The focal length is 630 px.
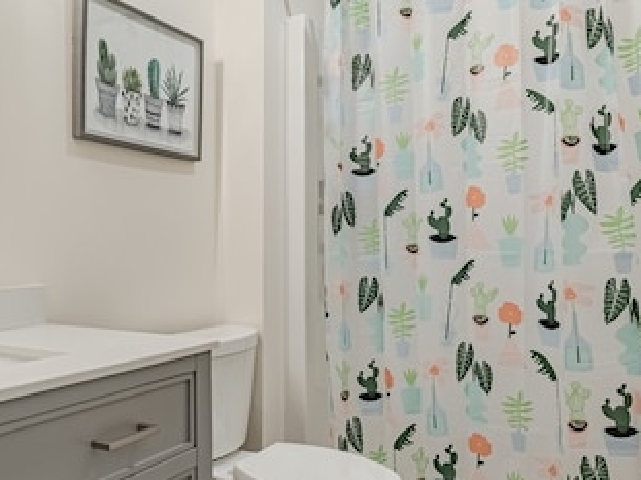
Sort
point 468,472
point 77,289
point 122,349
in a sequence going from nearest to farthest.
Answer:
point 122,349 < point 77,289 < point 468,472

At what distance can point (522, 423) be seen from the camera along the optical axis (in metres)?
1.86

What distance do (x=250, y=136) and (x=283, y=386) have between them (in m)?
0.87

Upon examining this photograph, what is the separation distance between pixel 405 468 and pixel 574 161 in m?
1.08

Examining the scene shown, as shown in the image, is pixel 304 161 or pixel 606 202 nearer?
pixel 606 202

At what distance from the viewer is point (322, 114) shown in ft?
7.34

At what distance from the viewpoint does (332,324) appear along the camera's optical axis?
2.15 meters

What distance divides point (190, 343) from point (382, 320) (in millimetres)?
998

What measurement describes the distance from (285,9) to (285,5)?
0.01m

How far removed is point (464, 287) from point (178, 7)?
128 cm

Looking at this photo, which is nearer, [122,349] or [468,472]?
[122,349]

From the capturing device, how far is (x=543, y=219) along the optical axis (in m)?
1.83

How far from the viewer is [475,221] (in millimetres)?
1922

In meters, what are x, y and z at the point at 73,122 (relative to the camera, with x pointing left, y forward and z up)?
(0.66, 1.64, 0.31)

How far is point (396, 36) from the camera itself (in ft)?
6.82

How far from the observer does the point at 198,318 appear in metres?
2.08

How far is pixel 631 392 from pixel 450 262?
1.97 ft

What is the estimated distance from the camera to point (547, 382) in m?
1.82

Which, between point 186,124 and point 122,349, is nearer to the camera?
point 122,349

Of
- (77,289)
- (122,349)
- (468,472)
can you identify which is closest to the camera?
(122,349)

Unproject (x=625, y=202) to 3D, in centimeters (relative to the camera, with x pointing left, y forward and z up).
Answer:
(-82, 174, 10)

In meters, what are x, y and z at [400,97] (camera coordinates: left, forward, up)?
(-0.26, 2.07, 0.46)

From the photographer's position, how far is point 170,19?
6.58 feet
